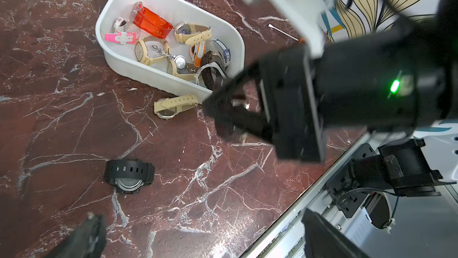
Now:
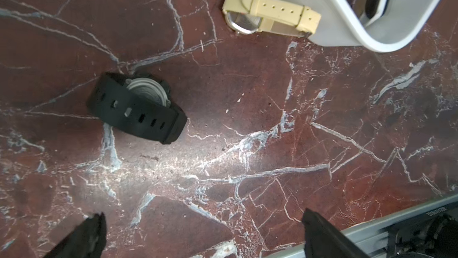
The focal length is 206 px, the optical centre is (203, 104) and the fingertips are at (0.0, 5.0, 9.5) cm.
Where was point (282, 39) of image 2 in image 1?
[191, 111]
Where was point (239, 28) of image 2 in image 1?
[167, 116]
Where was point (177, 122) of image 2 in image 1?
[149, 168]
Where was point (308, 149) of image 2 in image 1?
[238, 160]
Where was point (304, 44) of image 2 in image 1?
[203, 108]
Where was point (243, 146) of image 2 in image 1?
[198, 176]
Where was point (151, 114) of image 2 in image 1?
[134, 166]
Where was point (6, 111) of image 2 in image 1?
[56, 215]
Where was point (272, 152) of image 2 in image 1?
[217, 172]
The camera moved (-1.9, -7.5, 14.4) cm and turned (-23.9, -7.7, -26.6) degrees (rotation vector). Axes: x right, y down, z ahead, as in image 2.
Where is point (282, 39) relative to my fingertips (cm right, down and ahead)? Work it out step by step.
Match in image 1: (191, 111)
Lens distortion: small
Corrected for the turn = (191, 111) rotated by (23.9, 7.7, 26.6) degrees = (237, 24)
Disparity in x = 237 - 282 = -45 px
Pixels from centre = 237 - 203 = 34 px
Depth = (focal length * move right - pixels from centre * move ahead) / disparity = (206 * (-1.9) - 34 * 14.4) / (-45) = (-391.4 - 489.6) / (-45) = -881 / (-45) = 19.6 cm
Right of the camera ~ 7.5 cm
Down from the camera ~ -5.9 cm
Offset = (right, down, depth) - fingertips = (7.5, -5.9, 19.6) - (0.0, 5.0, 9.5) = (7.5, -10.9, 10.1) cm
Between the fingers? no
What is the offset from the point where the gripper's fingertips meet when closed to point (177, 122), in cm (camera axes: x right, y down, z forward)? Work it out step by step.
Match in image 1: (149, 168)
Lens distortion: small, but non-square pixels can throw off triangulation
Estimated depth ~ 13.2 cm
Right of the camera = (x - centre x) * depth / focal length = (177 - 203) * 13.2 / 206 = -1.7 cm
Down from the camera = (y - centre y) * depth / focal length = (122 - 104) * 13.2 / 206 = 1.2 cm
Offset = (right, down, depth) - fingertips = (-1.7, 1.2, 13.2) - (0.0, 5.0, 9.5) = (-1.7, -3.8, 3.7) cm
Between the fingers? no
